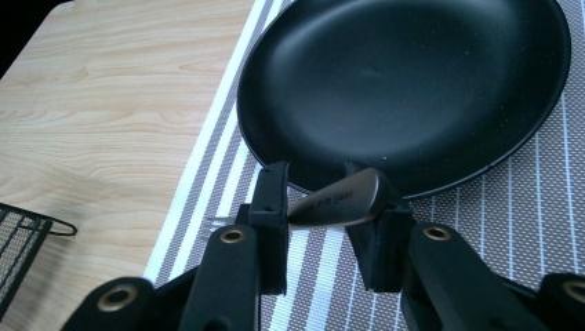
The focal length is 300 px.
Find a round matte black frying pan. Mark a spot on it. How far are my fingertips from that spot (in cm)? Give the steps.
Where the fingertips would meet: at (315, 182), depth ≈ 11.2 cm
Round matte black frying pan: at (407, 87), depth ≈ 20.9 cm
Forward = object depth - fingertip depth = 20.9 - 11.2 = 9.7 cm
Right of the fingertips ≈ 7.2 cm
Down from the fingertips ≈ -6.1 cm
Distance = √(forward² + right² + down²) = √(9.7² + 7.2² + (-6.1)²) = 13.5 cm
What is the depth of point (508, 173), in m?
0.170
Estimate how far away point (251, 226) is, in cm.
7.6
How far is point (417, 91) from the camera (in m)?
0.205
